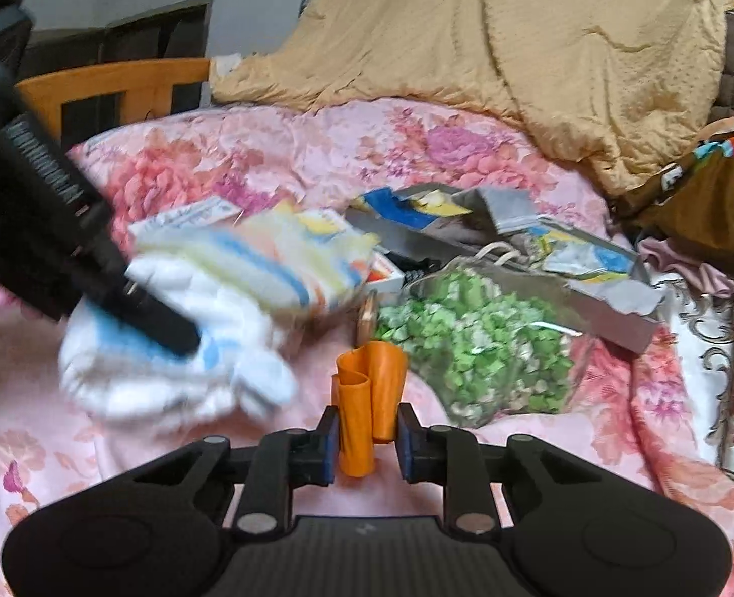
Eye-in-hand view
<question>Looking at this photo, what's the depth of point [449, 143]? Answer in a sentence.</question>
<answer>I'd say 25.3in.</answer>
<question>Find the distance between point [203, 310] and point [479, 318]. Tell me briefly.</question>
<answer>7.0in</answer>
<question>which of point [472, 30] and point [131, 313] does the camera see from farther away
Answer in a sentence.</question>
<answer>The more distant is point [472, 30].</answer>
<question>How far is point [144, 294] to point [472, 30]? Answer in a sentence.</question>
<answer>I get 38.4in.</answer>
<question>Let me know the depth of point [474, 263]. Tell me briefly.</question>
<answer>11.9in or so.</answer>
